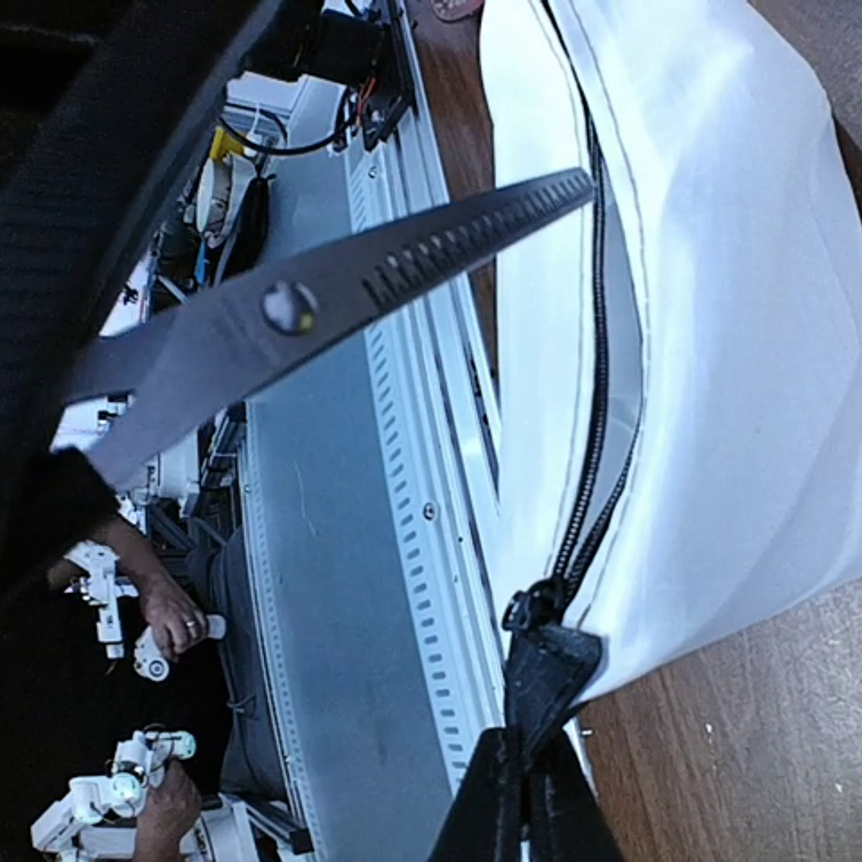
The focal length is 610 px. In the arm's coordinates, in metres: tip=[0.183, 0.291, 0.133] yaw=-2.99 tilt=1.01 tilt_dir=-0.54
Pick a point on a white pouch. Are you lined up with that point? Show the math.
White pouch: pixel (764, 498)
Going straight down, the gripper lands at: (827, 632)
Gap right in the image ≈ 0.029 m (as if seen from straight overhead; perspective puts the point's pixel left of the landing spot)
Gap up in the image ≈ 0.042 m
Image right, in the arm's axes = (cos(yaw), sin(yaw)) = (cos(-2.99), sin(-2.99)) = (-0.989, -0.151)
Image up, in the arm's axes = (-sin(yaw), cos(yaw)) = (0.151, -0.989)
Move = gap right × image right + gap up × image up = 0.029 × (-0.989, -0.151) + 0.042 × (0.151, -0.989) = (-0.022, -0.046) m
Goal = tip + move = (0.183, 0.291) + (-0.022, -0.046) = (0.161, 0.245) m
Length of the move = √((-0.022)² + (-0.046)²) = 0.051 m
Lined up (within 0.02 m)? 0.051 ≥ 0.02, so no
